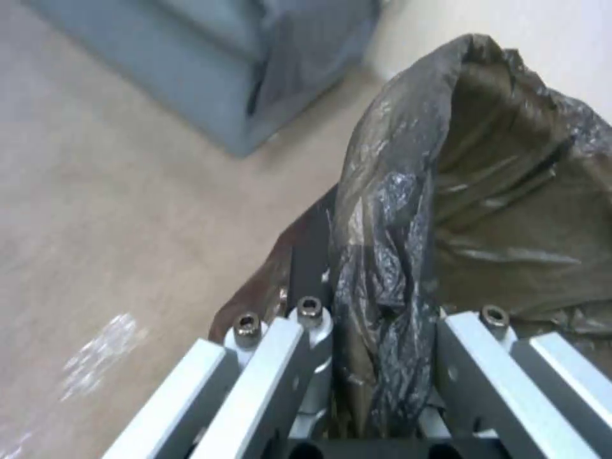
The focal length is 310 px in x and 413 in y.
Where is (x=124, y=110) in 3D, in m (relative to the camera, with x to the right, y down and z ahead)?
(-0.359, -0.184, 0.619)

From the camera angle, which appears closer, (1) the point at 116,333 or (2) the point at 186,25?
(1) the point at 116,333

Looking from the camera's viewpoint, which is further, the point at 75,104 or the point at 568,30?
the point at 568,30

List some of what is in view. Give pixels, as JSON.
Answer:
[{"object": "crinkled dark bag", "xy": [389, 254]}, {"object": "trash can", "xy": [510, 190]}]

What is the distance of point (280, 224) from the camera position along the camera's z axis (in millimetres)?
572

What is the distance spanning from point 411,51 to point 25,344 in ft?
3.81

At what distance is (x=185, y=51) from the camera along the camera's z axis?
56.7 centimetres

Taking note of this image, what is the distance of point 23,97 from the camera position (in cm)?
56.0

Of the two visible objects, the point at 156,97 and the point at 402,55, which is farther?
the point at 402,55

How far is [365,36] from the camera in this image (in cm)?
83.2

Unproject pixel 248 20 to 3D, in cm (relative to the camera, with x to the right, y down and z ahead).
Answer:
(-8.6, -24.1, 47.0)

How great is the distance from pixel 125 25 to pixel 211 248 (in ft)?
1.31

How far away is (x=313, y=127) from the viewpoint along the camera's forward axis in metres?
0.80

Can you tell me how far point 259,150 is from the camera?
2.236 ft

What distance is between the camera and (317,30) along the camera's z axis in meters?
0.57

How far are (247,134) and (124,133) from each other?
229mm

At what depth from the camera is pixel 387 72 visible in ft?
3.77

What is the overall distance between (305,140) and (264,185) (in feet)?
0.61
